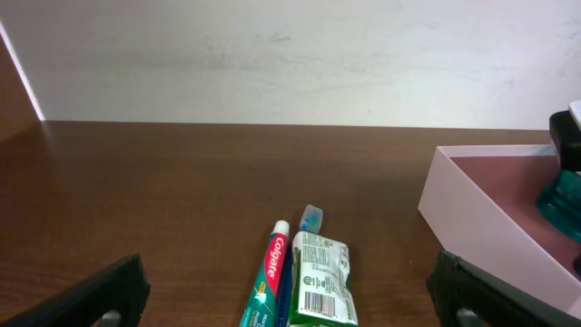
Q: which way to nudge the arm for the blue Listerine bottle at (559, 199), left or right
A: right
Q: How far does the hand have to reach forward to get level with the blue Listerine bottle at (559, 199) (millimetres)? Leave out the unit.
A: 225
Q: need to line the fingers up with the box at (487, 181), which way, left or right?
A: right
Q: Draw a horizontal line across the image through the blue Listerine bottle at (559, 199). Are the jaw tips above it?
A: no
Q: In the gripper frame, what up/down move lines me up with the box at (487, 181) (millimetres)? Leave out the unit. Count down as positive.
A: 109
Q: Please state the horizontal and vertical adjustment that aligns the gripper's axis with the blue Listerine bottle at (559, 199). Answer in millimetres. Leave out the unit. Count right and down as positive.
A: [321, 119]
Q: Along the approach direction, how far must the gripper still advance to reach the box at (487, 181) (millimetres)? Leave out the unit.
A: 251
